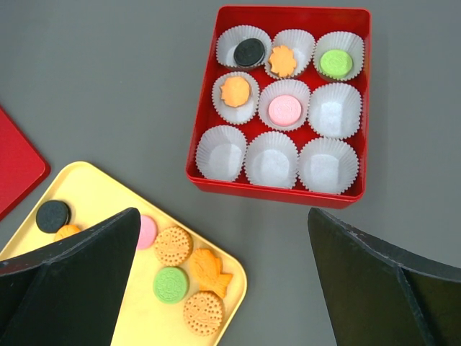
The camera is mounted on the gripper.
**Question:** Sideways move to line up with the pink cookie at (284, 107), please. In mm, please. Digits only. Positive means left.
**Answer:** -78

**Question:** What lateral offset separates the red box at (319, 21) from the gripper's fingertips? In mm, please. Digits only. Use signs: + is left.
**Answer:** -128

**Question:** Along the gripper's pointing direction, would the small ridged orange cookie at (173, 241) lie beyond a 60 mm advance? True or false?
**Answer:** True.

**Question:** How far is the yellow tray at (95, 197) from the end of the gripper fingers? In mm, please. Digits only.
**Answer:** 309

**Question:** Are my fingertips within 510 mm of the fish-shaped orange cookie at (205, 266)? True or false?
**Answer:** True.

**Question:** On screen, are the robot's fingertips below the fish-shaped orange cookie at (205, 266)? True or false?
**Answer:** False.

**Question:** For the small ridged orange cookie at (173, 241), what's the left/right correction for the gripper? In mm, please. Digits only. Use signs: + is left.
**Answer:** 67

